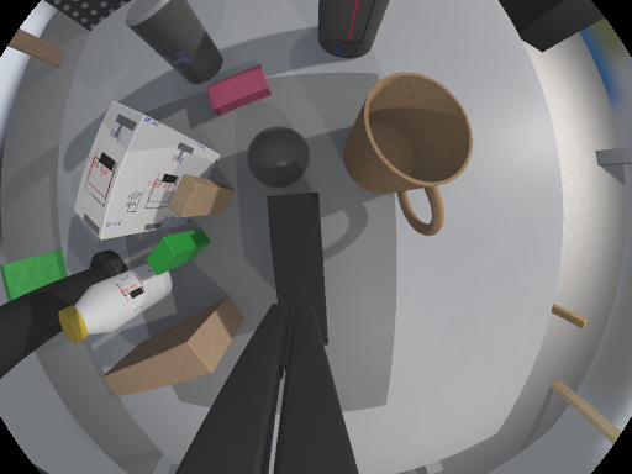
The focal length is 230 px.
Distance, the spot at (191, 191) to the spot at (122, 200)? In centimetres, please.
5.2 cm

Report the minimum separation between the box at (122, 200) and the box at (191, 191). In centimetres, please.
1.9 cm

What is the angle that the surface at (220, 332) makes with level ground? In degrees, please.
90°

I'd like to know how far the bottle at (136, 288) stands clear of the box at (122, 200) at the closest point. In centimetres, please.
6.4 cm

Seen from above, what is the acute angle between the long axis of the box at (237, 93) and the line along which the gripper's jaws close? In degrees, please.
19°

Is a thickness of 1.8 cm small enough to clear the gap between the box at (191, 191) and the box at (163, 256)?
Yep

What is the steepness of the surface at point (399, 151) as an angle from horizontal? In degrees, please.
0°

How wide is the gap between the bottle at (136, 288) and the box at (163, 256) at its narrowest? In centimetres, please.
4.2 cm

